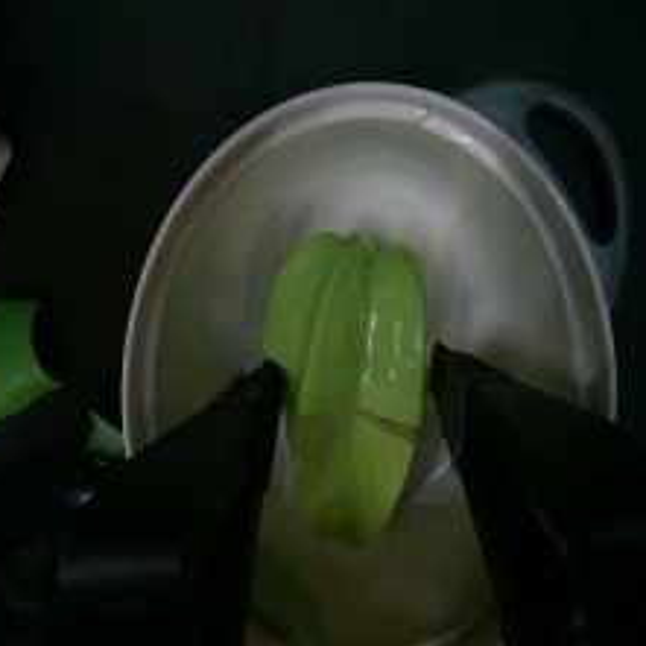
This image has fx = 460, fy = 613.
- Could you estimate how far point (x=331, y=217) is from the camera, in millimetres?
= 134
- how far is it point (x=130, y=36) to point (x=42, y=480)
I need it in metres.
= 0.115
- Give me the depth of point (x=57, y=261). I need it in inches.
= 6.1
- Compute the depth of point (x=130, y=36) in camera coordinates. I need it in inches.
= 5.5
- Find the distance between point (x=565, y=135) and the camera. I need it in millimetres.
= 137
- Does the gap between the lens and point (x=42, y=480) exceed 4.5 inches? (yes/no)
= Yes.
